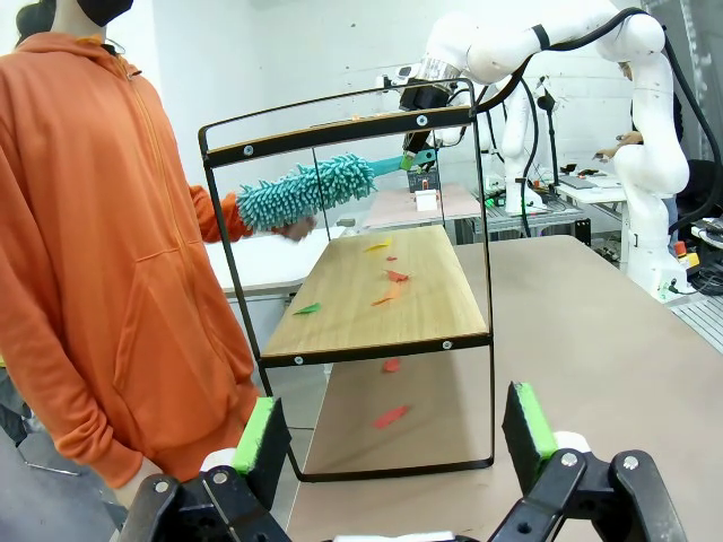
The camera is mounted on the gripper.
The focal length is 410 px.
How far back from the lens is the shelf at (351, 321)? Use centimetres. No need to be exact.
I'd say 38 cm.

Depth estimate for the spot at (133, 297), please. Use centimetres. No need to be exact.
Around 43 cm.

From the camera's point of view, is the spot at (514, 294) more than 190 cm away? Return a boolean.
False

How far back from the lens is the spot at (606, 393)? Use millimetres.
Maybe 440 mm.

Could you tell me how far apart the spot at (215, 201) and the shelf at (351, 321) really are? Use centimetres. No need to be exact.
I get 17 cm.

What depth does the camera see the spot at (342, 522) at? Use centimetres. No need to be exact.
Maybe 34 cm.

